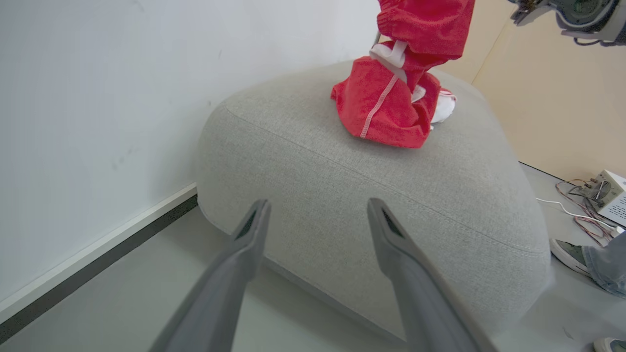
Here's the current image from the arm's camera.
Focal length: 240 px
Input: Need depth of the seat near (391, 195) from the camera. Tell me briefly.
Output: Around 297 mm.
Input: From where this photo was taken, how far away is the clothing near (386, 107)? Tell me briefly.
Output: About 310 mm from the camera.
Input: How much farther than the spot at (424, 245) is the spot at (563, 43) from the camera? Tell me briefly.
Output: My estimate is 753 mm.
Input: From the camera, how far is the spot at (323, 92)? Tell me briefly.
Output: The depth is 422 mm.
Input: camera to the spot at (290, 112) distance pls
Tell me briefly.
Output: Its depth is about 364 mm.
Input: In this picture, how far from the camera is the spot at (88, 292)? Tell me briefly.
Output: Roughly 398 mm from the viewpoint.
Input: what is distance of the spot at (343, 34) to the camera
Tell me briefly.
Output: Approximately 980 mm.
